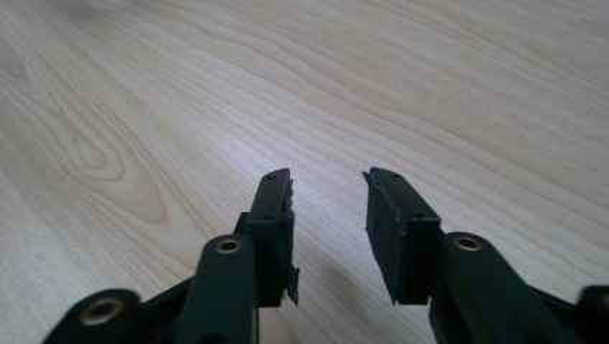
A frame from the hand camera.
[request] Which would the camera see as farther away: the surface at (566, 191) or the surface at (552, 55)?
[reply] The surface at (552, 55).
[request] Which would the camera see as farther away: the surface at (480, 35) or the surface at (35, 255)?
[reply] The surface at (480, 35).
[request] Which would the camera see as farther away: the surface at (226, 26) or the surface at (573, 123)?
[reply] The surface at (226, 26).
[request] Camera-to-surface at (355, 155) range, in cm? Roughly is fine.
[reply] 16 centimetres.
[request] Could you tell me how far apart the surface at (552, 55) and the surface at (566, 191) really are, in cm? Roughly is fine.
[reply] 11 centimetres.
